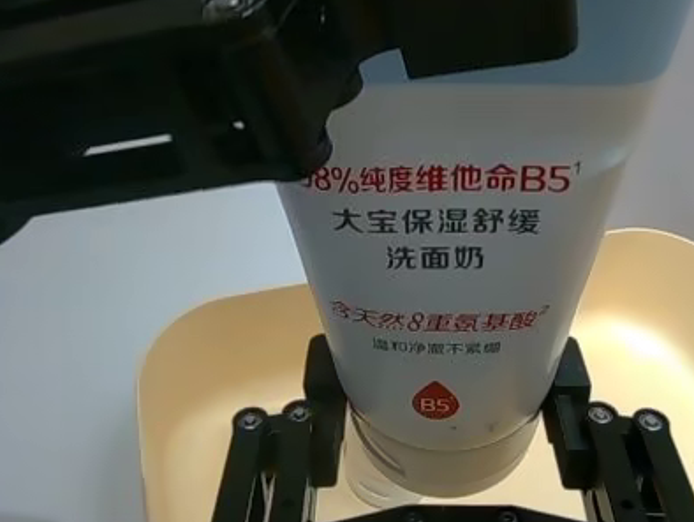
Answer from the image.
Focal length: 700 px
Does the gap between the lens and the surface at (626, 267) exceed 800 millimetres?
No.
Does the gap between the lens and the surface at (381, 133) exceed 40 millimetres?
Yes.
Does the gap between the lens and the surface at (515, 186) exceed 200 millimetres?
No.
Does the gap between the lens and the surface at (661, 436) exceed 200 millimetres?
No.
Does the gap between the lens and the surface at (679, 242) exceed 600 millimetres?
No.
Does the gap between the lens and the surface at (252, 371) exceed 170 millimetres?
Yes.
